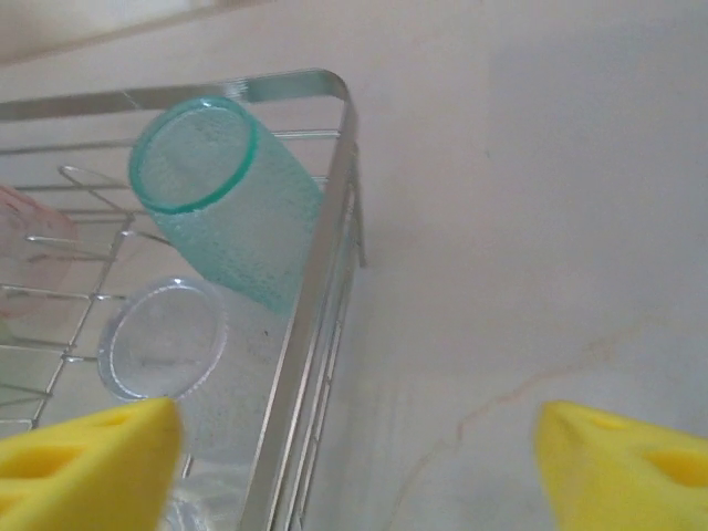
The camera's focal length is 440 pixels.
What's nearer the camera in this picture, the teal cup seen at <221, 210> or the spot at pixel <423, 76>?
the teal cup seen at <221, 210>
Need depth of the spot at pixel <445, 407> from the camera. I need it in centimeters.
around 21.7 centimeters
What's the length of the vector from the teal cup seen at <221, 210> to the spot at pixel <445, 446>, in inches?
around 5.9 inches
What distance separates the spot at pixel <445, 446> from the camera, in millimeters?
around 209 millimeters
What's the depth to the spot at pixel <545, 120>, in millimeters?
around 286 millimeters
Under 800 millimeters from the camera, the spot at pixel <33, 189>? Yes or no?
yes
